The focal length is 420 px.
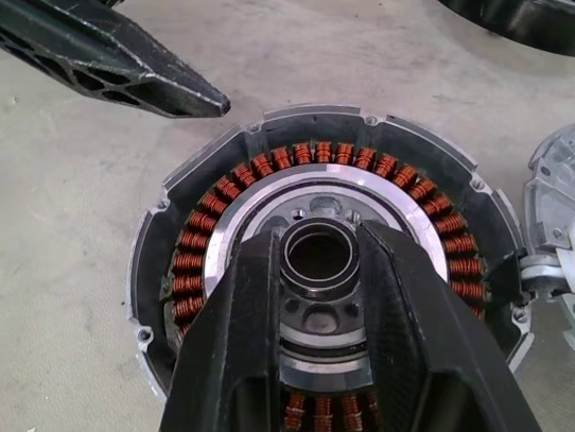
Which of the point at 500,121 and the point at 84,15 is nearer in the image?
the point at 84,15

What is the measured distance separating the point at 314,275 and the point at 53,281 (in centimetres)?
8.6

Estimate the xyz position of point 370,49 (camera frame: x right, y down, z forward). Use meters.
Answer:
(0.036, -0.072, 0.180)

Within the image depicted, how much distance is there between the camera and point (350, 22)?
0.619 ft

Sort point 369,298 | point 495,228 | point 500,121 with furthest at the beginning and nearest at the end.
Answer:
point 500,121 > point 495,228 > point 369,298

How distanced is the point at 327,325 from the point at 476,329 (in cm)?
4.0

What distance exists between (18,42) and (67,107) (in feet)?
0.21

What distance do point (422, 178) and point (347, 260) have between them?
3.5 cm

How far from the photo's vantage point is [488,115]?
159mm

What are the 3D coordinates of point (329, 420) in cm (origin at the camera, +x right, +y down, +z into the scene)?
(0.9, 4.2, 8.7)

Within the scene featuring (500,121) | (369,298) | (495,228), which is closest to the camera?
(369,298)

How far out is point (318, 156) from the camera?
0.13 meters

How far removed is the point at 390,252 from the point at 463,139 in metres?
0.09

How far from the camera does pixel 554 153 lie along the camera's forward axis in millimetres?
116

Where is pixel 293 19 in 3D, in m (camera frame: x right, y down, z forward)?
(0.003, -0.092, 0.192)

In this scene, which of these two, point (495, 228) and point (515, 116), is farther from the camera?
point (515, 116)

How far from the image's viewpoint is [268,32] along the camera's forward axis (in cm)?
18.8

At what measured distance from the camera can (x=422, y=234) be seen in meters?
0.11

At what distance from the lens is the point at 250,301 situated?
0.07 metres

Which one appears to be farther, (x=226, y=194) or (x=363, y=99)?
(x=363, y=99)

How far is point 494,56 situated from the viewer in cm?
17.5

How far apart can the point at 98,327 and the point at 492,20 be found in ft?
0.63

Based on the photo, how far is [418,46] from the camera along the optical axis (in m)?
0.18
